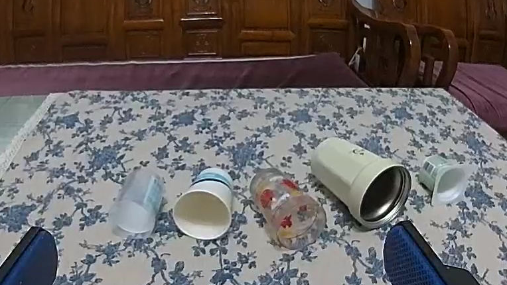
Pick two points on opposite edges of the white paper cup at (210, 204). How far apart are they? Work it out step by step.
True span ≈ 7.0 cm
Opposite edges: (174, 204), (232, 204)
Span in the image = 232 - 174 = 58 px
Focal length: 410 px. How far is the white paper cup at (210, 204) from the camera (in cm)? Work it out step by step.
Depth = focal length × true span / span in the image = 410 × 7.0 / 58 = 49.5 cm
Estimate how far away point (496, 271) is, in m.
0.401
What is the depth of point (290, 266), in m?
0.447
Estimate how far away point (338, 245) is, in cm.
47.4
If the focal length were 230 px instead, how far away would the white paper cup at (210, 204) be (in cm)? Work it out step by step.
Depth = focal length × true span / span in the image = 230 × 7.0 / 58 = 27.8 cm
